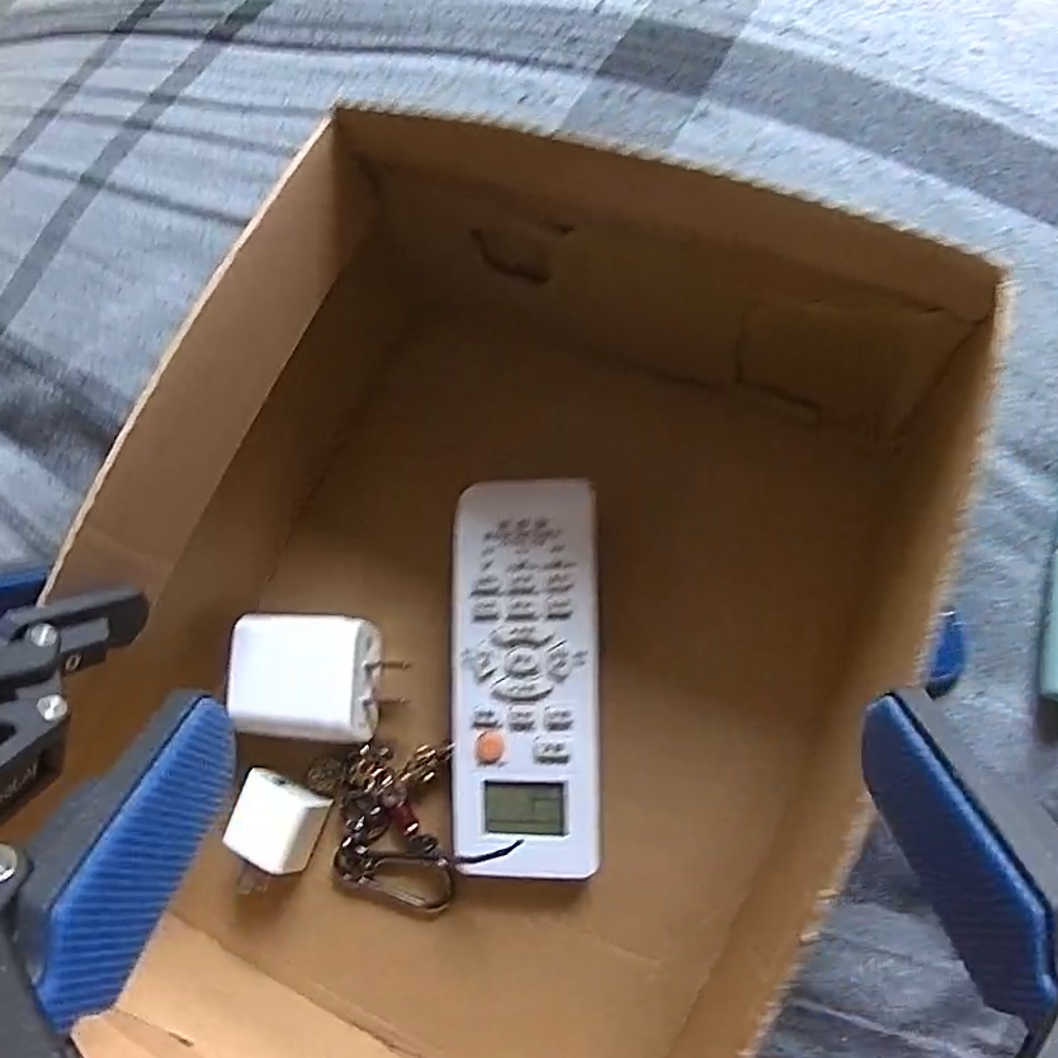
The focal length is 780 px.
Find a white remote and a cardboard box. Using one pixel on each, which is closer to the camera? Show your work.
White remote: pixel (528, 733), depth ≈ 24.0 cm
Cardboard box: pixel (443, 303), depth ≈ 31.5 cm
Compare the depths: 24.0 < 31.5
Closer to the camera: white remote
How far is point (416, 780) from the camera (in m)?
0.251
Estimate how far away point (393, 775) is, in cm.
25.3
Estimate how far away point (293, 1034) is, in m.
0.203
